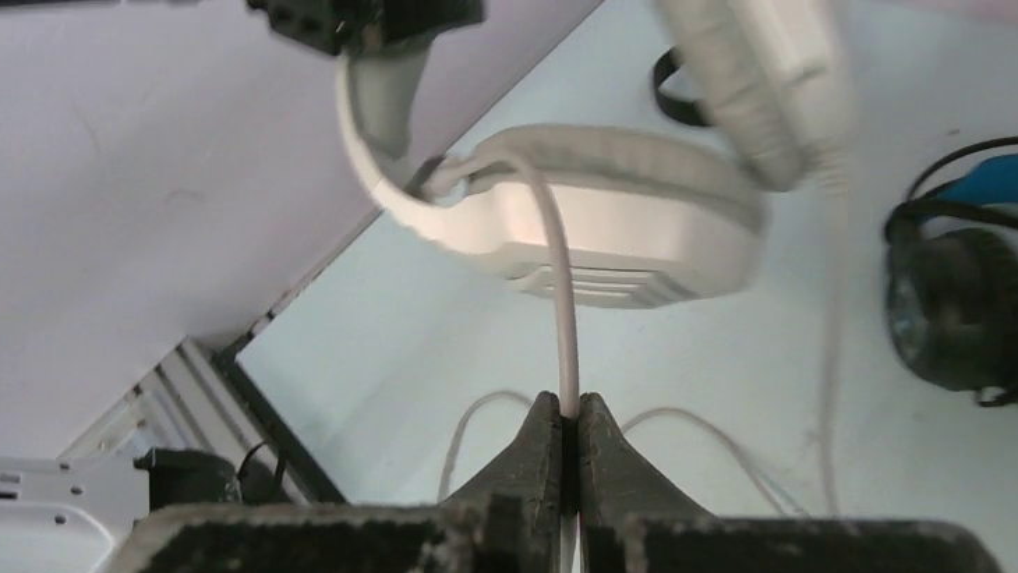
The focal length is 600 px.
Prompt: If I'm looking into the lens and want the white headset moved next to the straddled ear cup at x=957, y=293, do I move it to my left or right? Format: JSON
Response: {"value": "left"}

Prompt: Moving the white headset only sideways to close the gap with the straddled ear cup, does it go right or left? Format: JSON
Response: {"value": "right"}

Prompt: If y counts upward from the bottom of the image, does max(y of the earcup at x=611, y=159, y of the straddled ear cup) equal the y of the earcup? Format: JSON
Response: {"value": "yes"}

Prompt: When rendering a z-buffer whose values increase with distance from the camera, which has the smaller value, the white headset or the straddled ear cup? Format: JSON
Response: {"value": "the white headset"}

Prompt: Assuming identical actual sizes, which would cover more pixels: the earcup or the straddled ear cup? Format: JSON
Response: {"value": "the earcup"}

